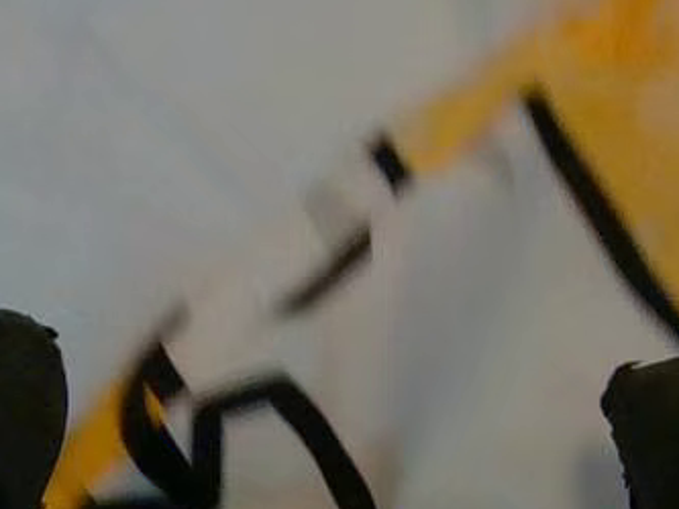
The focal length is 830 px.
So which is further, the surface at (49, 76) or the surface at (543, 328)? the surface at (49, 76)
Next, the distance between the surface at (614, 349) and the surface at (643, 143). Give it in inches. 1.6 inches
How far is the surface at (174, 237) from me, looking through this camera? Give it in inches. 6.7 inches
Estimate the depth separation of the surface at (502, 55) relative to the surface at (402, 432). Give it in inches. 1.2 inches
What is the true 3D distance from the surface at (174, 237) to the surface at (543, 328)? Give it in inches. 3.0 inches
Distance of the surface at (614, 349) from the lens? Give it in inches. 6.0 inches
How far away does the surface at (643, 143) sit from the point where this was shot? Give it in inches. 6.4 inches
